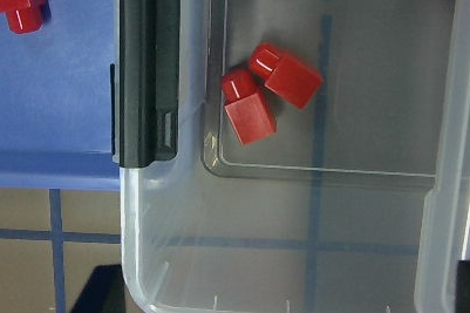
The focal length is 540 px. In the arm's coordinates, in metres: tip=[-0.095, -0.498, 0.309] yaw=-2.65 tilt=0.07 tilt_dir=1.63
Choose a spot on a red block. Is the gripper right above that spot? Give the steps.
Red block: at (286, 75)
Spot straight below the gripper: (273, 90)
Gap right in the picture ≈ 0.011 m
Gap up in the picture ≈ 0.011 m
Picture right, in the arm's axes = (cos(yaw), sin(yaw)) = (cos(-2.65), sin(-2.65)) = (-0.882, -0.472)
Picture up, in the arm's axes = (-sin(yaw), cos(yaw)) = (0.472, -0.882)
Move = gap right · picture right + gap up · picture up = 0.011 · (-0.882, -0.472) + 0.011 · (0.472, -0.882) = (-0.005, -0.015) m
Goal = tip + move = (-0.095, -0.498) + (-0.005, -0.015) = (-0.100, -0.513) m
Distance to move = √((-0.005)² + (-0.015)²) = 0.016 m
Lined up (within 0.02 m)? 0.016 < 0.02, so yes
